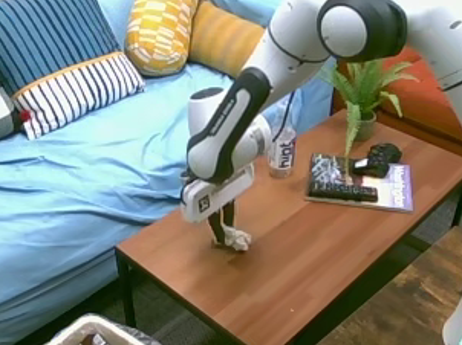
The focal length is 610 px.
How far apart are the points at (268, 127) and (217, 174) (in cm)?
14.7
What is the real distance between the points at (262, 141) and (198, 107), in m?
0.139
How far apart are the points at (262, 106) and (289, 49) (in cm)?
10.1
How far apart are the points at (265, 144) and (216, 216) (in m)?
0.226
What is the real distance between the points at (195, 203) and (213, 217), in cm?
8.2
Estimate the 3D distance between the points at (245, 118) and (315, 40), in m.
0.172
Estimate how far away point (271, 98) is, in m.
0.981
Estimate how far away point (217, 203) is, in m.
1.268
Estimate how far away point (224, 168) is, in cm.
106.7
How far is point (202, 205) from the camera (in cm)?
123.2
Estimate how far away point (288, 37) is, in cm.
93.1
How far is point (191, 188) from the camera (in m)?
1.215
